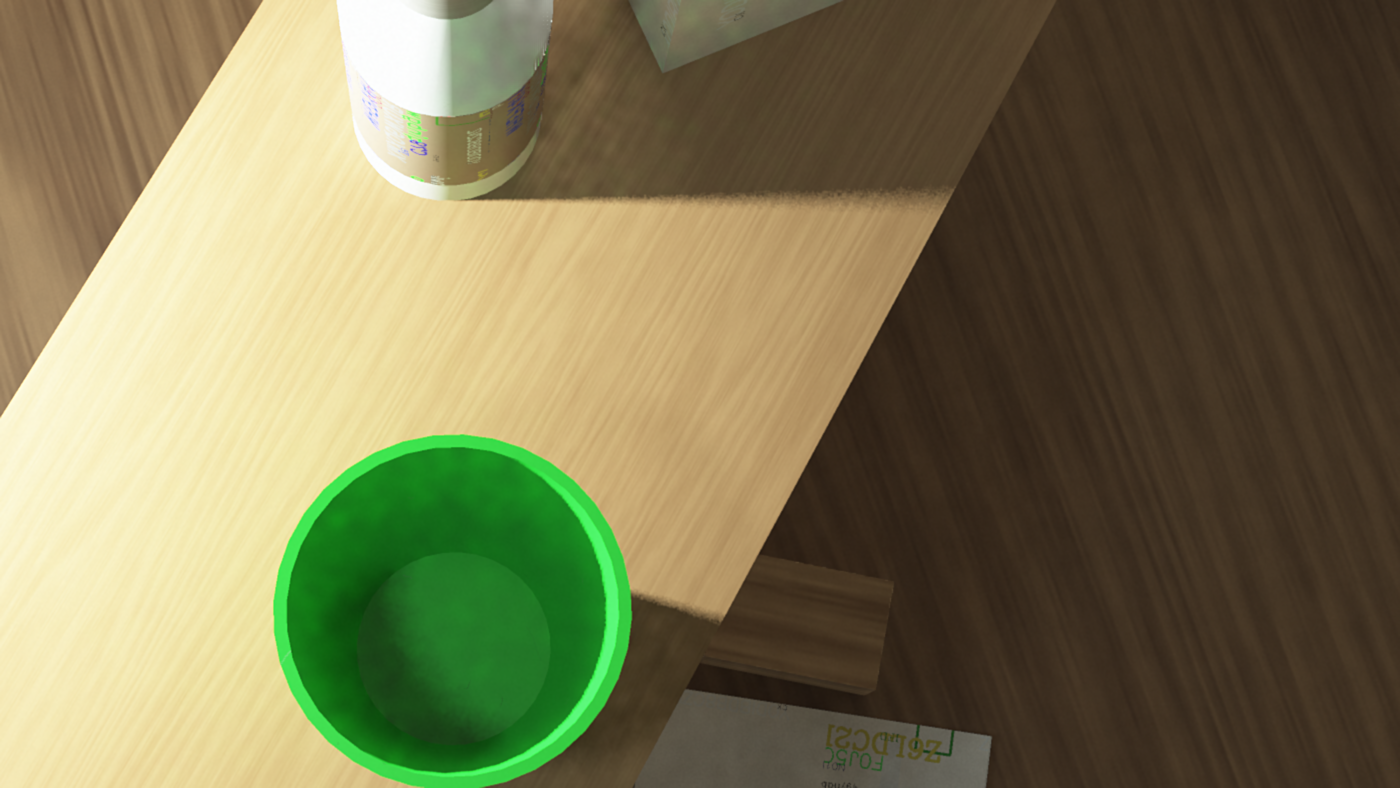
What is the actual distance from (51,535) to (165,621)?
0.038m

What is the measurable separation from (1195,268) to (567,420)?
583 millimetres

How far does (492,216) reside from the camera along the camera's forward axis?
0.664 metres

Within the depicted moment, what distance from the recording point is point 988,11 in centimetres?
69.1

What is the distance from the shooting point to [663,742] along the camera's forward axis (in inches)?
42.26

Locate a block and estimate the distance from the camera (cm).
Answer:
(805,626), 107.7 cm

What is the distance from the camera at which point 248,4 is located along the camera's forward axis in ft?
3.751

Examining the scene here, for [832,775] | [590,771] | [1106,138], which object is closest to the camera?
[590,771]

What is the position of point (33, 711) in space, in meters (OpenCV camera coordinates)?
(-0.174, 0.083, 0.625)

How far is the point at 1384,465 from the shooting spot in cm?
115.3

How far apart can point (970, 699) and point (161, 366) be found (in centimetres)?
55.7

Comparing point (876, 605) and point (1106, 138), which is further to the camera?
point (1106, 138)

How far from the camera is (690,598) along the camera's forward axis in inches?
25.53

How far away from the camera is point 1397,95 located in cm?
119.2

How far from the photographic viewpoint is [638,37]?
0.679 metres

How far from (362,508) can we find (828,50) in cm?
20.4

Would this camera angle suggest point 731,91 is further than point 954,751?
No

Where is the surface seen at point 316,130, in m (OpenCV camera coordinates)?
(-0.106, -0.073, 0.664)
